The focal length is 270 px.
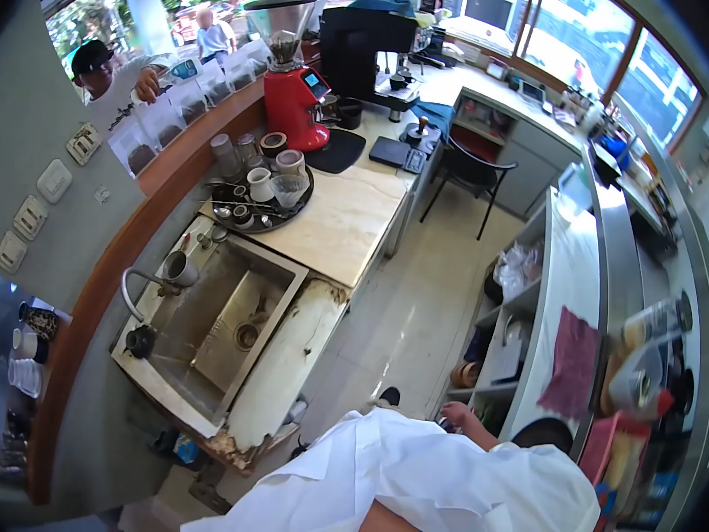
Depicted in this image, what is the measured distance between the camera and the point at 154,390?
552 mm

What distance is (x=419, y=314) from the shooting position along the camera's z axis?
1.586m

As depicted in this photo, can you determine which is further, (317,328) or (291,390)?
(317,328)

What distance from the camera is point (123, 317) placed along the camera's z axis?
0.602 m

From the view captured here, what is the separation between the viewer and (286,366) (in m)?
0.640

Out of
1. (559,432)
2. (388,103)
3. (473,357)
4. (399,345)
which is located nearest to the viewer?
(559,432)

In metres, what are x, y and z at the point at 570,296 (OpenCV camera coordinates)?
(0.807, 0.101, 0.775)

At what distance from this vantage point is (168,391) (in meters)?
0.566

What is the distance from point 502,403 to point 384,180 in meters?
1.023

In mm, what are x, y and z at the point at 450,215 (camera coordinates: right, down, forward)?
(723, -380, 1935)

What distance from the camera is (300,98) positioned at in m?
0.733

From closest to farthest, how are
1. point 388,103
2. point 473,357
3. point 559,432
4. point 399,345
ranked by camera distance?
point 559,432 → point 388,103 → point 473,357 → point 399,345

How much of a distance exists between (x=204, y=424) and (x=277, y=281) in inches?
20.70

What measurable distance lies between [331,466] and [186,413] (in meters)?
0.507

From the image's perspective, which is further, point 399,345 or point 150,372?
point 399,345

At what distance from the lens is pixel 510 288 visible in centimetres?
120.0

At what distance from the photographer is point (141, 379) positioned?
21.79 inches

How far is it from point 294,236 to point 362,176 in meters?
0.313

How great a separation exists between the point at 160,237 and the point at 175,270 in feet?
0.432

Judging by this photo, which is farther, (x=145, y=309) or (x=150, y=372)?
(x=145, y=309)

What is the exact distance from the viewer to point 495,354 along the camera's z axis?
108.2 centimetres

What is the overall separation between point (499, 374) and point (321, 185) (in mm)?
1044

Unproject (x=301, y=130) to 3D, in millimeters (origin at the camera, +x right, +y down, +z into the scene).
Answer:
(-176, -474, 852)
